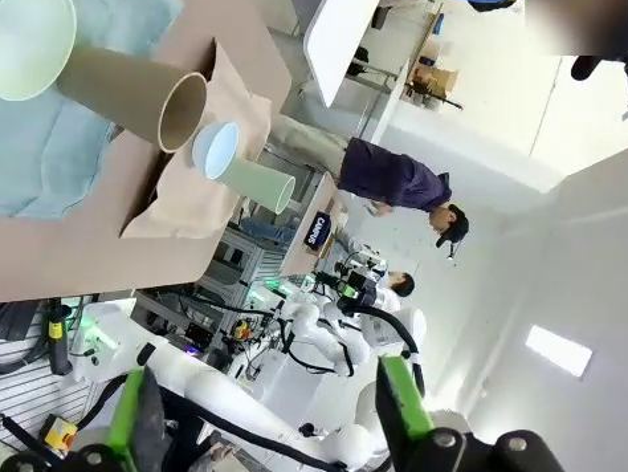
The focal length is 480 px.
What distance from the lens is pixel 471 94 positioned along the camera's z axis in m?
4.50

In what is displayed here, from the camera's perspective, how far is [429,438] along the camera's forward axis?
0.10 metres

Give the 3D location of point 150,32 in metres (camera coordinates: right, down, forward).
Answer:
(-0.215, -0.268, 0.570)

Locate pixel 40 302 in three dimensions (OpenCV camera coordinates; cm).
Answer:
(-53.2, 13.2, 82.7)

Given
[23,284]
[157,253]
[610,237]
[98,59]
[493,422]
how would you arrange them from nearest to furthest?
[98,59]
[23,284]
[157,253]
[610,237]
[493,422]

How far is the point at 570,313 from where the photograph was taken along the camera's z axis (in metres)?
3.11

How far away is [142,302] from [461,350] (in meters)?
3.91

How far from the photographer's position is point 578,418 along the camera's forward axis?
2386mm

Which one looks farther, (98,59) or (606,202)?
(606,202)

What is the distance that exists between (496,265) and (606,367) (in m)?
2.83

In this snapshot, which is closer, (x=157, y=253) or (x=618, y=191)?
(x=157, y=253)

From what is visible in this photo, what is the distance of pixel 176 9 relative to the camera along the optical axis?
1.917 feet

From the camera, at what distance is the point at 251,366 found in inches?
108.38

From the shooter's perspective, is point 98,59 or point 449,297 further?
point 449,297

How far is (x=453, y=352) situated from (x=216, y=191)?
195.41 inches

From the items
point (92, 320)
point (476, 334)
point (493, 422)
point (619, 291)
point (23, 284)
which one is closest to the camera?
point (23, 284)

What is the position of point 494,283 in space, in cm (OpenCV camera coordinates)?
(199.6, 52.3, 504.2)

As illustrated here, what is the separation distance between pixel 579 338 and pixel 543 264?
51.27 inches

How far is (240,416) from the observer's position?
1007mm

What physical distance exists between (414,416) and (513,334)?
4.40 metres

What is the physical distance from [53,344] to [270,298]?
83.04 inches

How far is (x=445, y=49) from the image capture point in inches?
178.85

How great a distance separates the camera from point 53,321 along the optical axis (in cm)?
85.5
